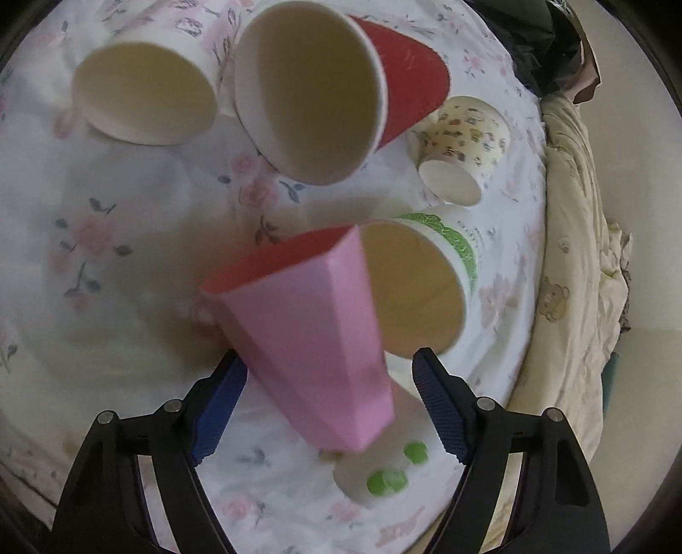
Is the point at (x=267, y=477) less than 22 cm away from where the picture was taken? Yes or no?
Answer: yes
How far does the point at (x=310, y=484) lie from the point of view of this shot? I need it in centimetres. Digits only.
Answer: 14.4
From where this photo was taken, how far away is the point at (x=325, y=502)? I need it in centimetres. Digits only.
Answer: 14.8
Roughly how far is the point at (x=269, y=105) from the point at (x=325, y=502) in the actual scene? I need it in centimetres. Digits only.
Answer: 25.8
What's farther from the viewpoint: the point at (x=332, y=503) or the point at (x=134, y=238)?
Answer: point at (x=332, y=503)
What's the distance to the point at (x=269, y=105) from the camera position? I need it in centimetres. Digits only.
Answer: 10.3
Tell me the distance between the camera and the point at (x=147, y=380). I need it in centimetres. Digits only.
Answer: 10.0
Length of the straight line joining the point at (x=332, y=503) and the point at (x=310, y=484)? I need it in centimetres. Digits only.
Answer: 3.4
